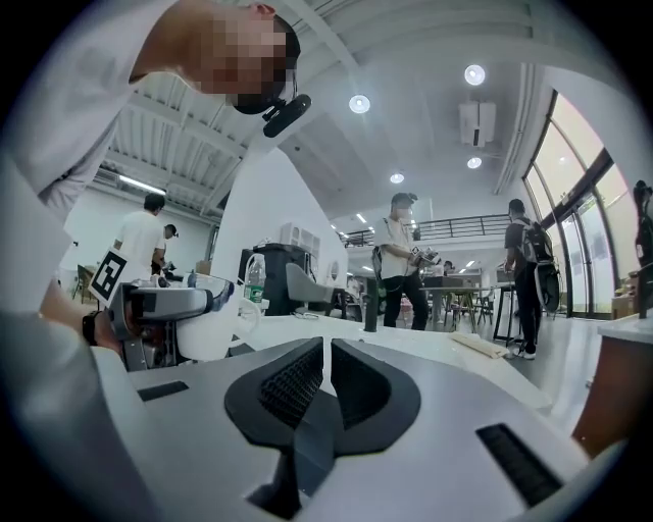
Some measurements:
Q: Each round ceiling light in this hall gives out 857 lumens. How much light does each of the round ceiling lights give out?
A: Each round ceiling light gives out 857 lumens.
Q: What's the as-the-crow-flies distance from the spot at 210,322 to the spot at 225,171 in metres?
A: Around 3.04 metres.
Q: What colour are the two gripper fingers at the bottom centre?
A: The gripper fingers are black.
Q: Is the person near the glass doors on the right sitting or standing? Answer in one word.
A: Standing
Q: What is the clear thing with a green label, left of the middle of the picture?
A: It is a plastic bottle.
